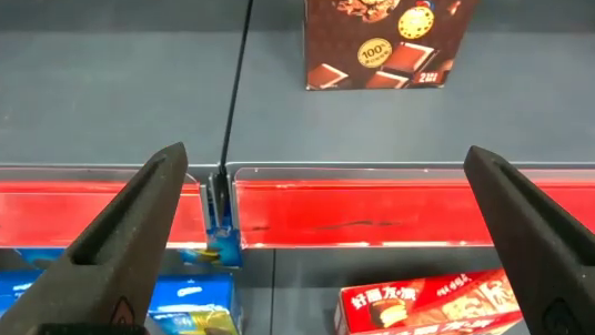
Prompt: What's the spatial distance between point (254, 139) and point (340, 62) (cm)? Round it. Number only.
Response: 7

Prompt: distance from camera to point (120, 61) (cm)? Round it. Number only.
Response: 26

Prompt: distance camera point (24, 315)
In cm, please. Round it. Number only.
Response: 6

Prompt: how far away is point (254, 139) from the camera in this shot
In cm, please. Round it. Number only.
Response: 21

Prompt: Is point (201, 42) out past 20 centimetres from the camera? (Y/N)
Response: Y

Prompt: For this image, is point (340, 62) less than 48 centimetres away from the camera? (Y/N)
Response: Y

